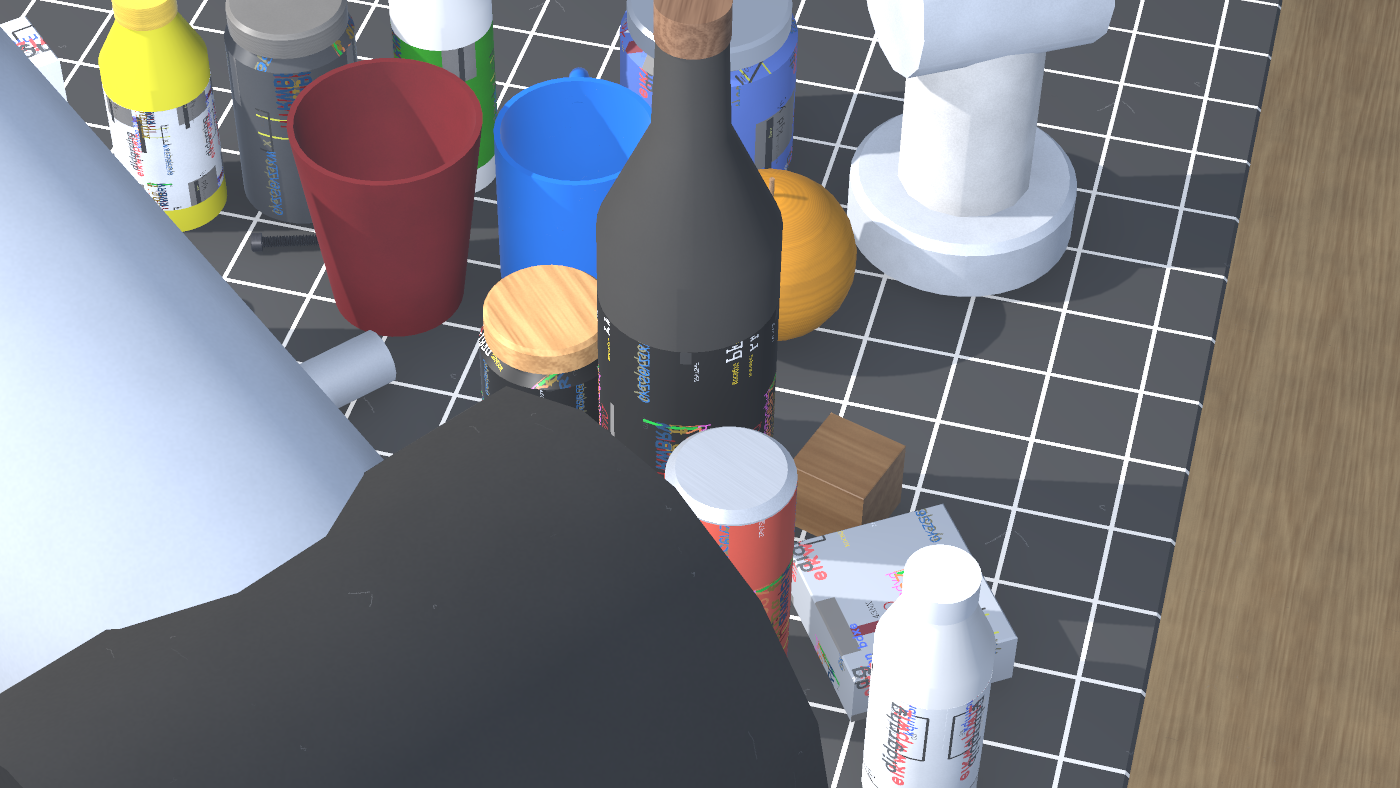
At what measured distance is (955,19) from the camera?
1.28 metres

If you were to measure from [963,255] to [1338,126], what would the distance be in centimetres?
135.9

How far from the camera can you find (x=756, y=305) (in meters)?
1.16

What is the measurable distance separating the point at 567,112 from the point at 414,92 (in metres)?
0.08

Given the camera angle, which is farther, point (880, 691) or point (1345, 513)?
point (1345, 513)

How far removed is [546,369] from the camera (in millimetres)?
1243

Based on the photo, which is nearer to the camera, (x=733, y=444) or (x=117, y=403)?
(x=117, y=403)

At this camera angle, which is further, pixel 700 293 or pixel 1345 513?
pixel 1345 513

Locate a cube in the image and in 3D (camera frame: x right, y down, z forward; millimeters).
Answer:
[847,477], at (65, 37, 1268)

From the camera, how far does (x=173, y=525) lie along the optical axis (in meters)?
0.46

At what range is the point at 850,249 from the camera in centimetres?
134.9

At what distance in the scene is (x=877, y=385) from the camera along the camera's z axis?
1.36m

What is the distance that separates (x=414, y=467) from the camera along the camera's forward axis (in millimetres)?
481

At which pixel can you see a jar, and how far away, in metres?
(271, 84), 1.362 metres

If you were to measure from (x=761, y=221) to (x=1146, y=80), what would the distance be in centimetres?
44.3

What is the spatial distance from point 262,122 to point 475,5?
4.63 inches

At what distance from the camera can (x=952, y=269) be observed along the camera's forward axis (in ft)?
4.55

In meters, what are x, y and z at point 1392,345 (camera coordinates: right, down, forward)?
(0.591, -0.041, 2.447)

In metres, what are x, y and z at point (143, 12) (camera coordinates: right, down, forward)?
(-0.261, -0.179, 1.342)
